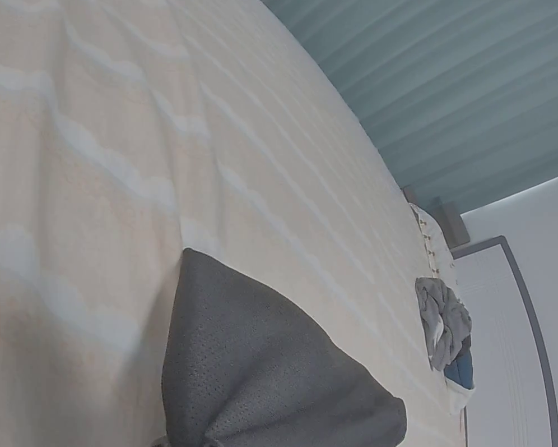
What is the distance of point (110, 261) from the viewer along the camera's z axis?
106 millimetres

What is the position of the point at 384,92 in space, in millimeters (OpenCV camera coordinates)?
(556, -668, 1504)

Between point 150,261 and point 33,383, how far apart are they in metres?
0.074

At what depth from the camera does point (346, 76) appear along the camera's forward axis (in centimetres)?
146.8

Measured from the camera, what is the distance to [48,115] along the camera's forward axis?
0.108m

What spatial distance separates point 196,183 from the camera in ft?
0.570

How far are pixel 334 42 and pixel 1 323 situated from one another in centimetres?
161.6

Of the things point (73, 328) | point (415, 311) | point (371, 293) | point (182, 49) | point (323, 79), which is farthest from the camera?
point (323, 79)

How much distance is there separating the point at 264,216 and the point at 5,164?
176 mm

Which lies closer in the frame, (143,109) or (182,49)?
(143,109)

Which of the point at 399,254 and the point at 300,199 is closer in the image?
the point at 300,199

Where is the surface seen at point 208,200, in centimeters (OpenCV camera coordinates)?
(-4.2, -1.5, 17.6)

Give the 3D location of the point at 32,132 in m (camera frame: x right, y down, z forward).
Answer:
(-0.102, -0.047, 0.098)

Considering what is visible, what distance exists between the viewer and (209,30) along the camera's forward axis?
34.6 cm

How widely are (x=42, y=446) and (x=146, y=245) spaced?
95 mm

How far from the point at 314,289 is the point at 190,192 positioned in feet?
0.471

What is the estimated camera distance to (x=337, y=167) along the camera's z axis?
0.507 m

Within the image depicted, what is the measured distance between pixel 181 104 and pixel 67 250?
0.146 m

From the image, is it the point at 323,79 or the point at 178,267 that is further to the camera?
the point at 323,79

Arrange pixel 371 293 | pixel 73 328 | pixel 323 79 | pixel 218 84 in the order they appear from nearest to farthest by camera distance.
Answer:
1. pixel 73 328
2. pixel 218 84
3. pixel 371 293
4. pixel 323 79

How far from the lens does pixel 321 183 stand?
0.393 m

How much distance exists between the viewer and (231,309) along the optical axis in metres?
0.132

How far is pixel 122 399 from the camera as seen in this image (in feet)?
0.277
